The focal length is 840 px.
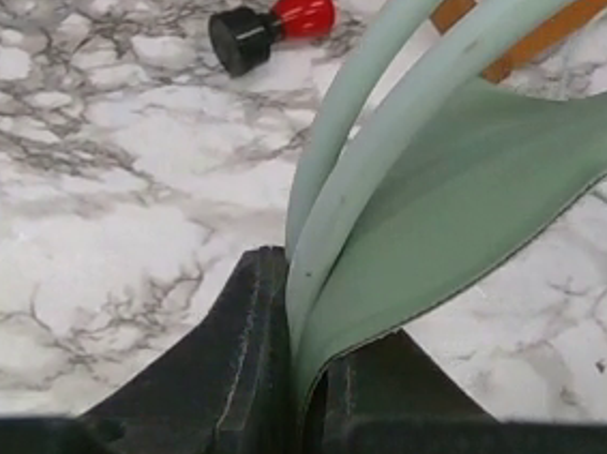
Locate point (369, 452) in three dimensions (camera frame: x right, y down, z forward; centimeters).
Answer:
(0.3, 0.9, 3.4)

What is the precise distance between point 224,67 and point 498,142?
0.445 meters

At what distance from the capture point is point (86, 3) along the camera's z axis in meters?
0.521

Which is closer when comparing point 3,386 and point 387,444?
point 387,444

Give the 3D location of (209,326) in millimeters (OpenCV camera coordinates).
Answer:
(-12, 12, 106)

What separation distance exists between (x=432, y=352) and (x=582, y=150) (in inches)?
17.40

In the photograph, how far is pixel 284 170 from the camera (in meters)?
0.530

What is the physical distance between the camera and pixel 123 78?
0.517 meters

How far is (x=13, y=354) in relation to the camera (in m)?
0.470

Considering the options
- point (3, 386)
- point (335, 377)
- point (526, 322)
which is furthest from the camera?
point (526, 322)

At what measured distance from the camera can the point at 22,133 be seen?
49.5cm

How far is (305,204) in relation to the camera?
0.379 feet

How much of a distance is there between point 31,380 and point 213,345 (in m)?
0.400

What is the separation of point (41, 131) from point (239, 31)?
0.130 metres

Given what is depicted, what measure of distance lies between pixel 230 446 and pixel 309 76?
19.47 inches

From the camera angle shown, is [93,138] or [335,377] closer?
[335,377]

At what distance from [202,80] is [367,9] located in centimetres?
12.9

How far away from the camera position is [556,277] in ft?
1.840

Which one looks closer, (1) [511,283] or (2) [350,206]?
(2) [350,206]

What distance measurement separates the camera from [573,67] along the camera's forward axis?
0.602 metres

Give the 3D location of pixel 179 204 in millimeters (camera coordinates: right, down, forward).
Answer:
(-74, -14, 509)

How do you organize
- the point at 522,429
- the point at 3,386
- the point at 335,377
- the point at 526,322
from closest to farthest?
the point at 522,429 → the point at 335,377 → the point at 3,386 → the point at 526,322

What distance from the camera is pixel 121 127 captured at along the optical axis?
20.08 inches
